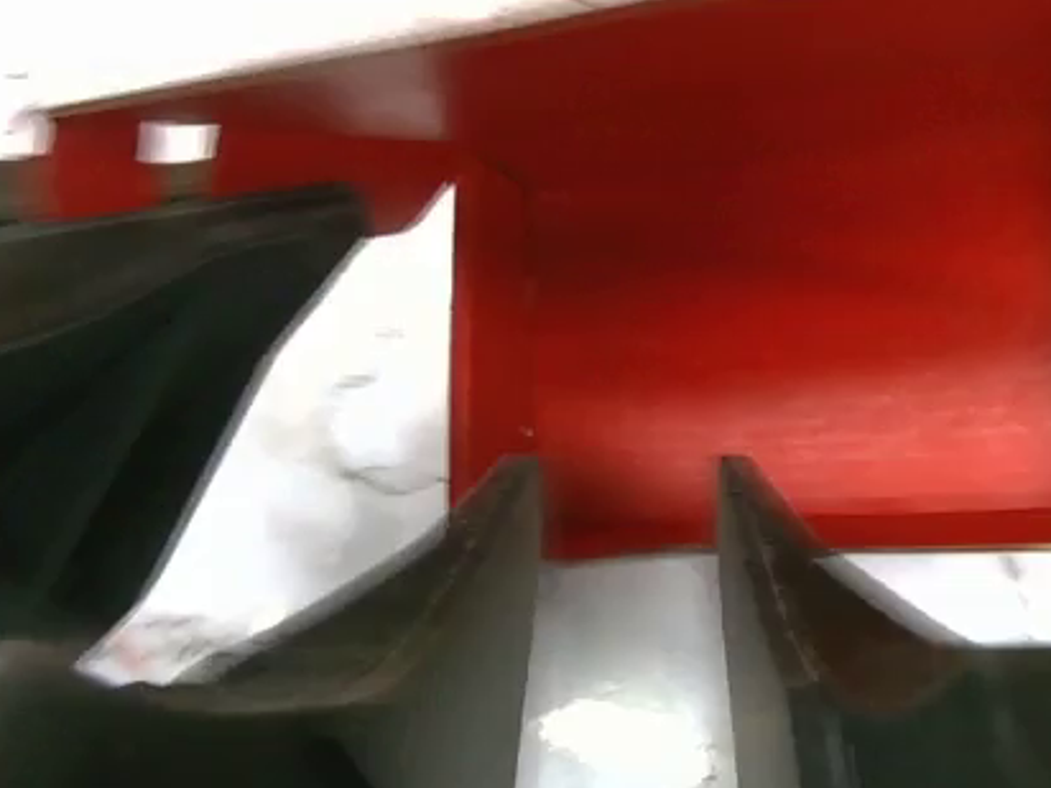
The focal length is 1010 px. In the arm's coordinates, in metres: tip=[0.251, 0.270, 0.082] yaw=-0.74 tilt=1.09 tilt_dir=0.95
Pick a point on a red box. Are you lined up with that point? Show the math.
Red box: pixel (827, 228)
Going straight down, the gripper lands at: (706, 503)
Error right in the image ≈ 0.027 m
Error up in the image ≈ 0.056 m
Image right, in the arm's axes = (cos(yaw), sin(yaw)) = (cos(-0.74), sin(-0.74)) = (0.738, -0.674)
Image up, in the arm's axes = (-sin(yaw), cos(yaw)) = (0.674, 0.738)
Move = error right × image right + error up × image up = 0.027 × (0.738, -0.674) + 0.056 × (0.674, 0.738) = (0.058, 0.023) m
New position = tip + move = (0.251, 0.270) + (0.058, 0.023) = (0.309, 0.293) m
Distance to move = √(0.058² + 0.023²) = 0.062 m
Lined up (within 0.02 m)? 0.062 ≥ 0.02, so no
